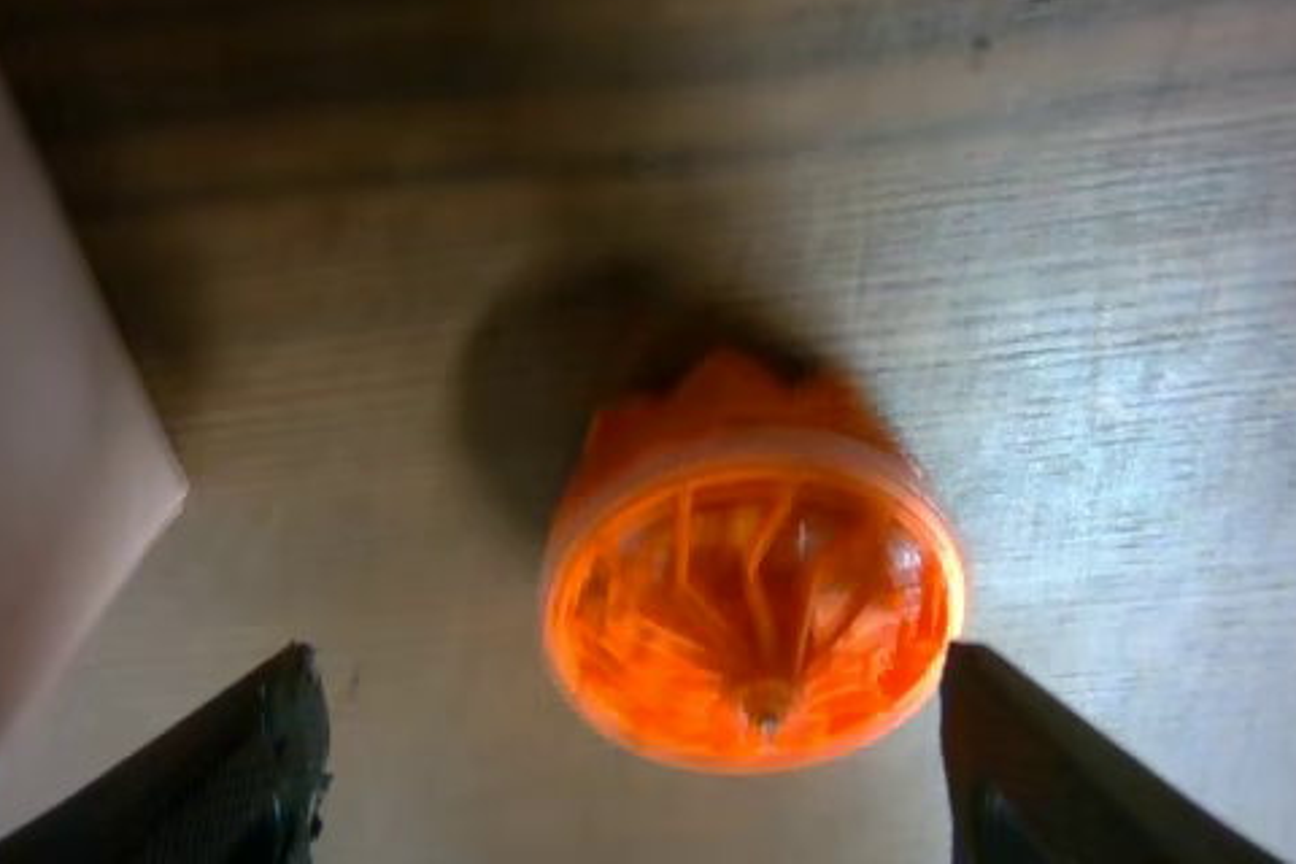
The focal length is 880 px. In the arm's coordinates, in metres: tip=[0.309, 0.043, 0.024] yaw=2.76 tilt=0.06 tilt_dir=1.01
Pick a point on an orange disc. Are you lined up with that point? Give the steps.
Orange disc: at (754, 606)
Where the gripper would land: (610, 639)
Offset right in the picture ~ 0.016 m
Offset up in the picture ~ 0.008 m
Picture right, in the arm's axes = (cos(yaw), sin(yaw)) = (cos(2.76), sin(2.76)) = (-0.928, 0.372)
Picture up, in the arm's axes = (-sin(yaw), cos(yaw)) = (-0.372, -0.928)
Move = offset right * picture right + offset up * picture up = 0.016 * (-0.928, 0.372) + 0.008 * (-0.372, -0.928) = (-0.018, -0.001) m
Target = tip + move = (0.309, 0.043) + (-0.018, -0.001) = (0.291, 0.042) m
Distance to move = sqrt((-0.018)**2 + (-0.001)**2) = 0.018 m
Lined up (within 0.02 m)? 0.018 < 0.02, so yes
